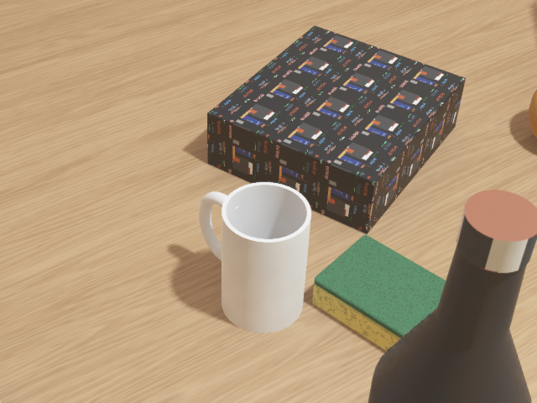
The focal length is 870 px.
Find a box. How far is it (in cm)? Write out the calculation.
Position in the image: (336, 124)
Opposite edges: (247, 81), (426, 160)
Apparent size = sqrt((426 - 247)^2 + (160 - 81)^2) = 196 px
Real size ≈ 18.8 cm
Depth = focal length * real size / apparent size = 870 * 18.8 / 196 = 83.4 cm
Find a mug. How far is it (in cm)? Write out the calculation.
Position in the image: (260, 264)
Opposite edges: (248, 185), (278, 330)
Apparent size = sqrt((278 - 248)^2 + (330 - 185)^2) = 148 px
Real size ≈ 11.7 cm
Depth = focal length * real size / apparent size = 870 * 11.7 / 148 = 68.8 cm
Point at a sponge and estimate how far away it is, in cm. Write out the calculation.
Position in the image: (377, 291)
Opposite edges: (352, 329), (400, 254)
Apparent size = sqrt((400 - 352)^2 + (329 - 254)^2) = 89 px
Real size ≈ 7.5 cm
Depth = focal length * real size / apparent size = 870 * 7.5 / 89 = 73.3 cm
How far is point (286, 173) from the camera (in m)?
0.78
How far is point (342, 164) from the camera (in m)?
0.75
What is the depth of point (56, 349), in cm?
66.1
